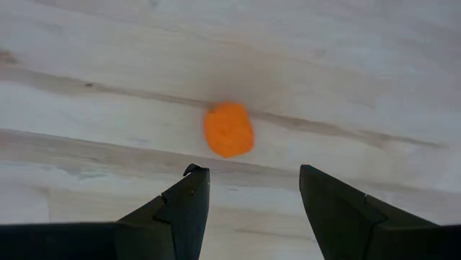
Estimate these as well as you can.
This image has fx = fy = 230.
the small orange fruit from gripper fingertips ... 7 cm
